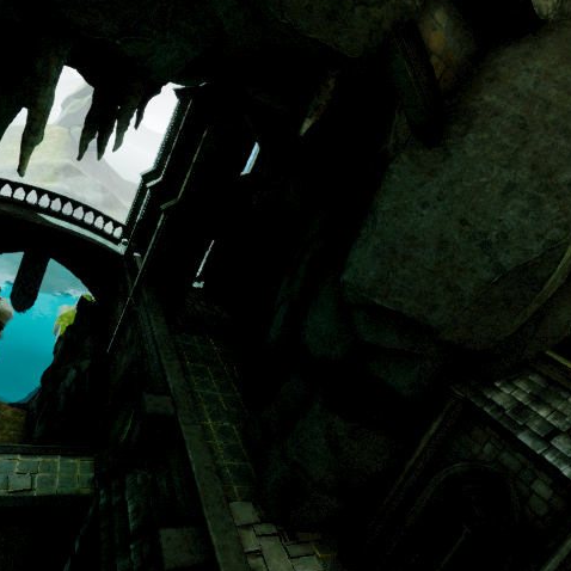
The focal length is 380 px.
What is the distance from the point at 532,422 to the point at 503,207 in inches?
188

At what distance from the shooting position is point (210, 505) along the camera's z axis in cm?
930

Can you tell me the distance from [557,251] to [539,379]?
378 centimetres

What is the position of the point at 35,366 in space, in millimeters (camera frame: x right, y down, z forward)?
(-21085, 6791, 31942)

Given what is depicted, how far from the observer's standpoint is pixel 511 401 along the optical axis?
8.81m

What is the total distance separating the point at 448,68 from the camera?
22.8 feet

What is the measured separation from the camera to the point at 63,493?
16.0m

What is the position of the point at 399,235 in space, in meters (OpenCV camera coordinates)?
(2.41, -1.05, 8.11)

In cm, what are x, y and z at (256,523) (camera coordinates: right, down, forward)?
(-79, 645, 1032)

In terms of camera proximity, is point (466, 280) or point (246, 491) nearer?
point (466, 280)

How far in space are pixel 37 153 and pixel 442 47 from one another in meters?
93.5

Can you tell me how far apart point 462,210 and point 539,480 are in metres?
5.63

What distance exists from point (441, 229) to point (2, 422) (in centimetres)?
2856

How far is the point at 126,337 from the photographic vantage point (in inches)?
770

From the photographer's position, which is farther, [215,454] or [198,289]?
[198,289]

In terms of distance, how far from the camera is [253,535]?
9862 mm

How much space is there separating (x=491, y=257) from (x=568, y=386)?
3930mm

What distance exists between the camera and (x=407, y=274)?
8158mm

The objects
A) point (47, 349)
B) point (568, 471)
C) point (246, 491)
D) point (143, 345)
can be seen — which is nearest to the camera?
point (568, 471)

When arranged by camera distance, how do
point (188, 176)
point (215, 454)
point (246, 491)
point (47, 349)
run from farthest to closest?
point (47, 349), point (188, 176), point (215, 454), point (246, 491)

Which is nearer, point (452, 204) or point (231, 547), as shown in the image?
point (452, 204)

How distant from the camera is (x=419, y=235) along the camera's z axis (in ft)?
26.0

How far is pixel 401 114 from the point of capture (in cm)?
868
